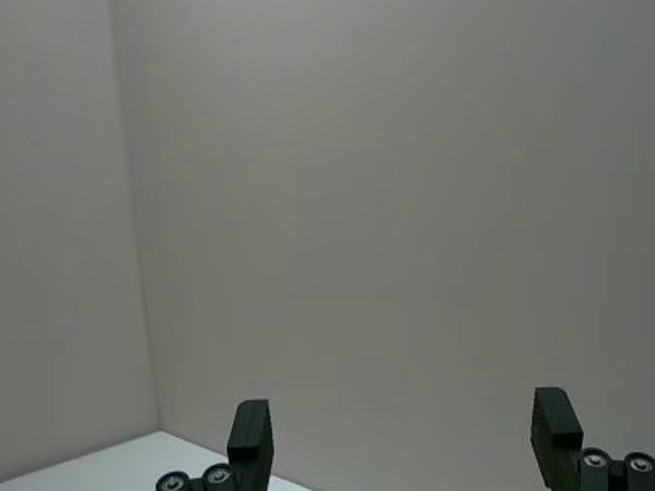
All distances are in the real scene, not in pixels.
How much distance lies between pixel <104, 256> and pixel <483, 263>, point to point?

Around 59.6 cm.

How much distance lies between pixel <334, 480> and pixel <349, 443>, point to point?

Around 5.2 cm.

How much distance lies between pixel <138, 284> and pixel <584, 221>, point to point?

Around 68.8 cm.

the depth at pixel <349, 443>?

About 63.7 cm from the camera.

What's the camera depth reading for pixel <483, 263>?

47.9 cm.

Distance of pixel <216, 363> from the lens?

Around 81.3 cm.

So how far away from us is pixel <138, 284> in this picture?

The depth is 93.7 cm.

